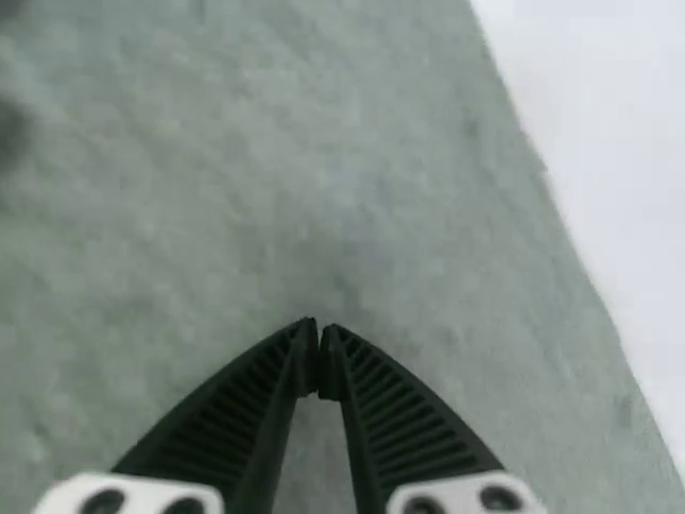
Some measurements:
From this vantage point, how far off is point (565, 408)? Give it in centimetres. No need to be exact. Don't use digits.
twenty-two centimetres
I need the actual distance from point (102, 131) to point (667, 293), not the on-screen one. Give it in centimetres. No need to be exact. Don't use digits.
twenty-four centimetres
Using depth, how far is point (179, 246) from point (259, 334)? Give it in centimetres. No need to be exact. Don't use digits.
three centimetres
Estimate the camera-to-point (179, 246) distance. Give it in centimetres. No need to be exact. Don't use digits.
thirteen centimetres
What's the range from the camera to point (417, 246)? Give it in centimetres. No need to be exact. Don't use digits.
eighteen centimetres
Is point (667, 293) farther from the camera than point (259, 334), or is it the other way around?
point (667, 293)
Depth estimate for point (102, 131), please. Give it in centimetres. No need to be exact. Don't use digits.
twelve centimetres
